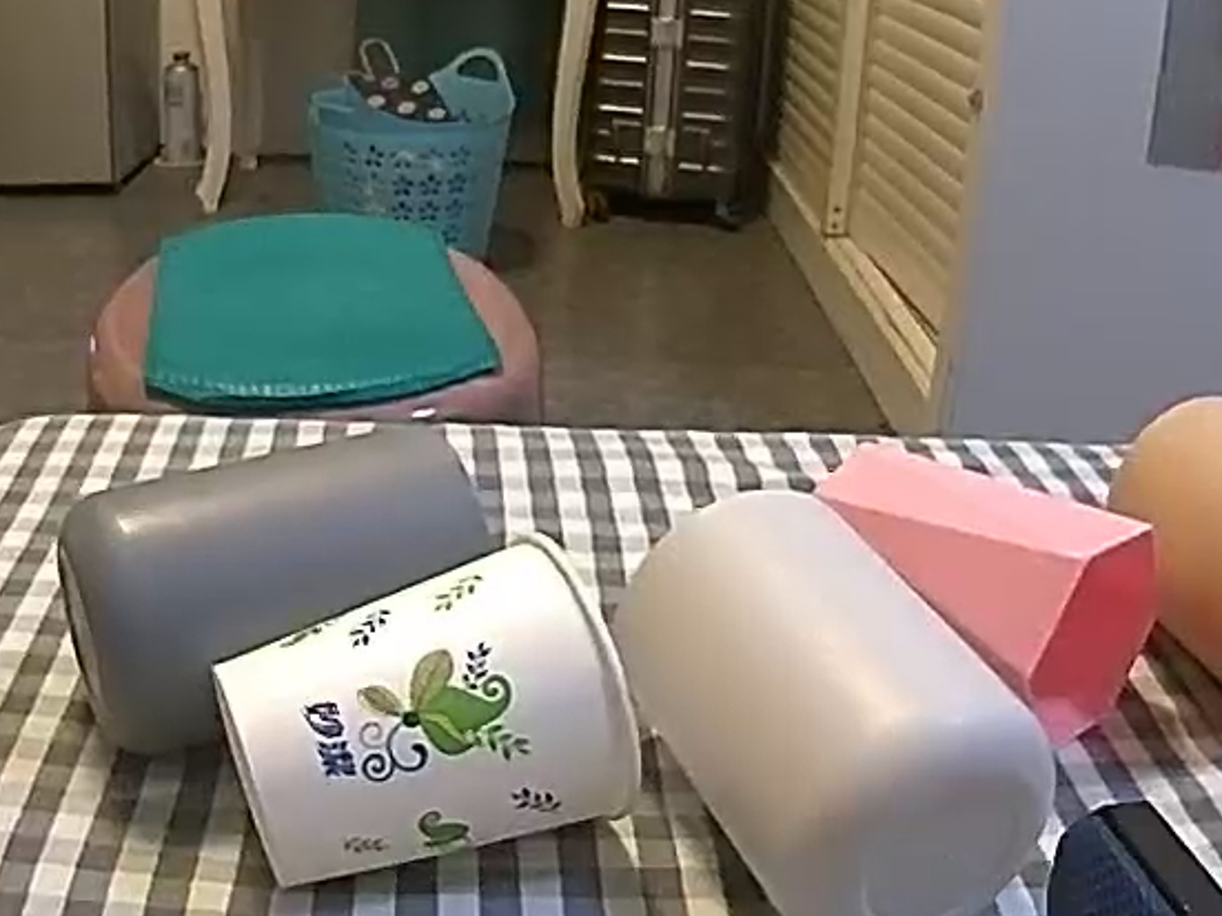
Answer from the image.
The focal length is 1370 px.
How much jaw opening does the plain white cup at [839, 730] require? about 6.6 centimeters
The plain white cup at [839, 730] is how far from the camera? about 26.1 centimeters
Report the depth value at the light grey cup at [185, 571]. about 31.4 centimeters
